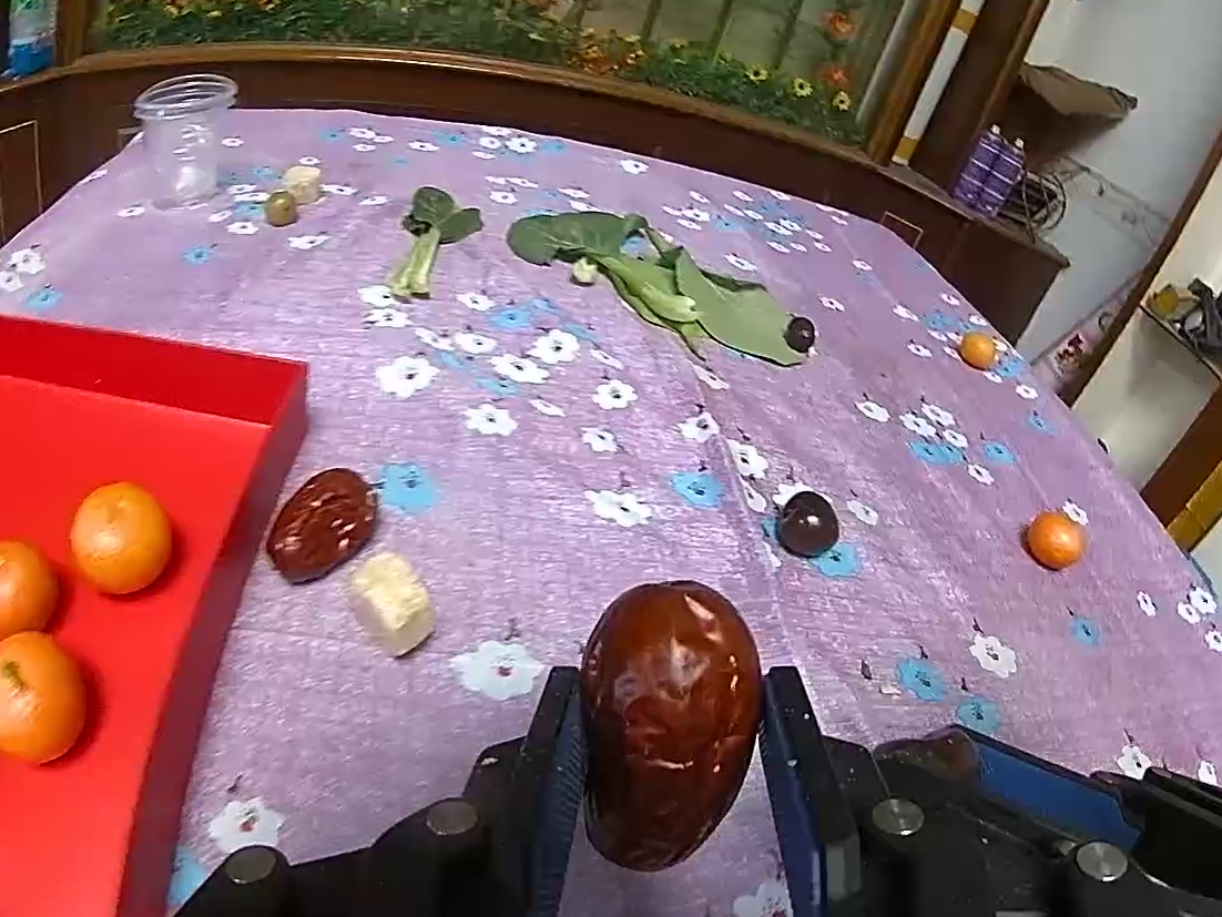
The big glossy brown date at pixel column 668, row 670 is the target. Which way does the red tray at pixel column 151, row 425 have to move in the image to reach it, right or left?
Right.
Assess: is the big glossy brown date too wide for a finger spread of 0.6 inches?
Yep.
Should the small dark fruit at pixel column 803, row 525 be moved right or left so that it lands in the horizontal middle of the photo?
Left.
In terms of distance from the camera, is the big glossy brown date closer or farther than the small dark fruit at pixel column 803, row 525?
Closer.
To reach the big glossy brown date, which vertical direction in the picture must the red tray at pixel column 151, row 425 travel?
Down.
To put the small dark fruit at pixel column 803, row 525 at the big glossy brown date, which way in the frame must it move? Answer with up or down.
Down.
